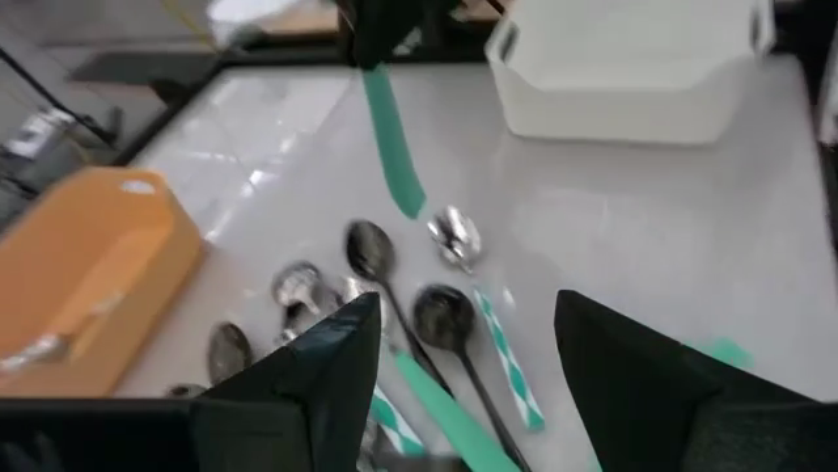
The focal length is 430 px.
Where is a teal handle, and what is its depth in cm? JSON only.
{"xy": [478, 447], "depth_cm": 23.3}
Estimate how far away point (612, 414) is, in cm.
7.7
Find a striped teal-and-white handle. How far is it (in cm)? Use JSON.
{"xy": [521, 393], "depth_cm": 24.8}
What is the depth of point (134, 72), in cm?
287.3
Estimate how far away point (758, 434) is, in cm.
4.7
